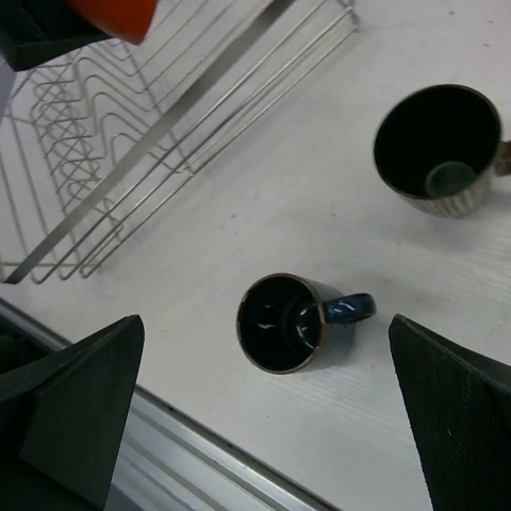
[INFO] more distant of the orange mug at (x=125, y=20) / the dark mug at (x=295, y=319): The dark mug
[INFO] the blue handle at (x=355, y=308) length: 3 cm
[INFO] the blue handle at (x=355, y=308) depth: 25 cm
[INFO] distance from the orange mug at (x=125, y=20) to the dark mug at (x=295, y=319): 23 cm
